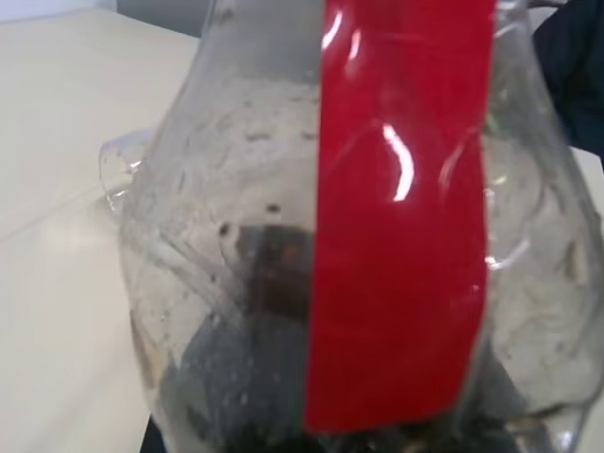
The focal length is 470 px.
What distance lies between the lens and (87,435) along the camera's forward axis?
0.191 metres

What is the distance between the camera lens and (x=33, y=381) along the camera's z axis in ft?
0.675

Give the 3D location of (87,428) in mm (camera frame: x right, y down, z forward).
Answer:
(-93, 88, 193)

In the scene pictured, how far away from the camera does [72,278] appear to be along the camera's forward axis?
0.267 metres

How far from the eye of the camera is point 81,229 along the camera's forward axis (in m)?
0.305

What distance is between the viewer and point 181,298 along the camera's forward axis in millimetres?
163

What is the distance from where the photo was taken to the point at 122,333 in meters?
0.240

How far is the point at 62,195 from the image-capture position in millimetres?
332

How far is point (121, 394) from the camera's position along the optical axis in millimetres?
211

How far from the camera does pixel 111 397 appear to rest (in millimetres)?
208

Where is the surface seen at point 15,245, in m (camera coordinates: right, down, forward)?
(-0.178, 0.012, 0.280)
